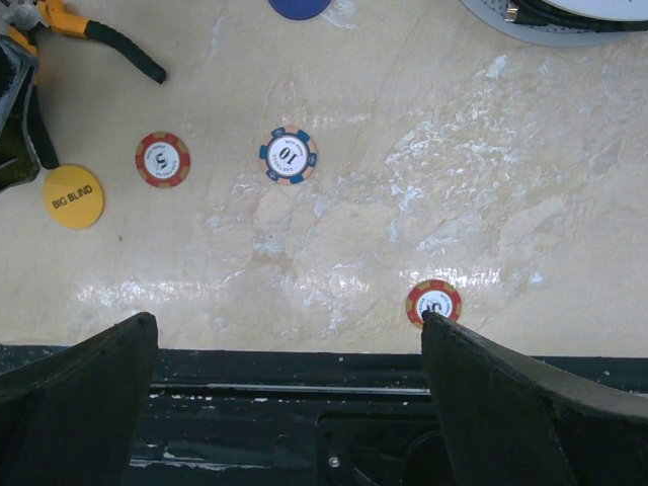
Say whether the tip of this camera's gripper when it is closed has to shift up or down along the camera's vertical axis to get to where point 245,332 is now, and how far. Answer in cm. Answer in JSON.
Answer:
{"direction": "down", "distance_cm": 4.2}

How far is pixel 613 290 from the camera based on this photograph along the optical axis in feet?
1.071

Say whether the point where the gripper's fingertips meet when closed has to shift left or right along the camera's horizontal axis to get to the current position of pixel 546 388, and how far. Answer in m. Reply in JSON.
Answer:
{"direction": "right", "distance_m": 0.053}

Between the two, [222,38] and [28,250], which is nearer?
[222,38]

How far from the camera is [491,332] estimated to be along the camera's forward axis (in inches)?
13.24

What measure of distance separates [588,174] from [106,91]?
33.9cm

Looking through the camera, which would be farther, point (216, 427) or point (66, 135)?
point (216, 427)

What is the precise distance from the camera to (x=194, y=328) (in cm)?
34.1

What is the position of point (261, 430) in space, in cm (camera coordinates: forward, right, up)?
(35.5, -5.1, -15.4)

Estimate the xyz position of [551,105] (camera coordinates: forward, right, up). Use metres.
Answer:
(0.300, 0.149, 0.090)

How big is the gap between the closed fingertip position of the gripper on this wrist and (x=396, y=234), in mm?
188

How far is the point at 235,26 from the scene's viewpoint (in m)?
0.292

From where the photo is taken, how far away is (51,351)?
34.9cm

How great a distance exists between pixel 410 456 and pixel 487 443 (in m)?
0.263

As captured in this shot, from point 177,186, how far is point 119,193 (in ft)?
0.148

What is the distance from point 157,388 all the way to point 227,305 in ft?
0.321

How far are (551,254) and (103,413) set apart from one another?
30.9 centimetres

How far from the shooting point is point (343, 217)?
319 mm

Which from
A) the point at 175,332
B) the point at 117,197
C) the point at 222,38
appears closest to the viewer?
the point at 222,38

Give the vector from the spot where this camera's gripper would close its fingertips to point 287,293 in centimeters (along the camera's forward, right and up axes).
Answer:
(18.6, -1.6, -1.0)

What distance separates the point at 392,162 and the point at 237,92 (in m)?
0.118

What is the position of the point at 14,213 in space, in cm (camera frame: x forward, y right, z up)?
(32.4, -24.1, 2.3)

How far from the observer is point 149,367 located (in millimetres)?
133

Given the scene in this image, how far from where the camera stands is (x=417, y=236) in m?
0.321

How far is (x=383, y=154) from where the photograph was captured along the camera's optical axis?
309 mm

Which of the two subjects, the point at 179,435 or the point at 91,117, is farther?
the point at 179,435

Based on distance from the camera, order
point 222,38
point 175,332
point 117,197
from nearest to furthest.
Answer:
point 222,38 → point 117,197 → point 175,332
